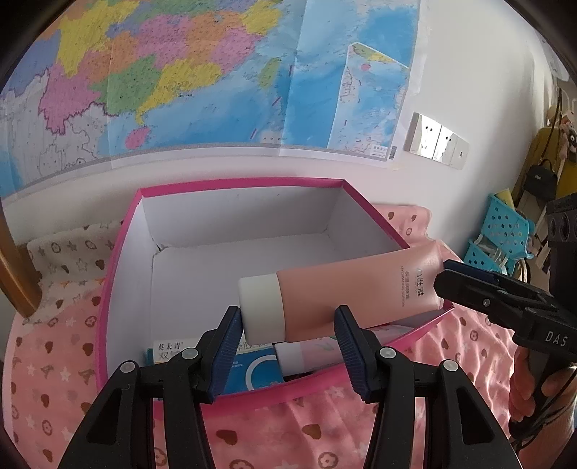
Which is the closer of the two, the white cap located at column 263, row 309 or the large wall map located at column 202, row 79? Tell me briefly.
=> It looks like the white cap is nearer.
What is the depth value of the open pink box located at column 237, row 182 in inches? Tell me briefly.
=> Depth: 10.5 inches.
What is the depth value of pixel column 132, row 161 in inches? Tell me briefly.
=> Close to 8.8 inches.
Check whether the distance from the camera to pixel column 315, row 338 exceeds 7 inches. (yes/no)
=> no
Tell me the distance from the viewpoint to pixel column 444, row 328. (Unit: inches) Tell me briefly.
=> The camera is 10.6 inches from pixel column 444, row 328.
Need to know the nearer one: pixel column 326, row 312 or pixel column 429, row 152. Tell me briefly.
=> Pixel column 326, row 312, by the look of it.
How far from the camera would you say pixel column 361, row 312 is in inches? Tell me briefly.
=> 5.1 inches.
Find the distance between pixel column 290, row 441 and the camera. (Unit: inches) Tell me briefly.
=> About 5.9 inches.
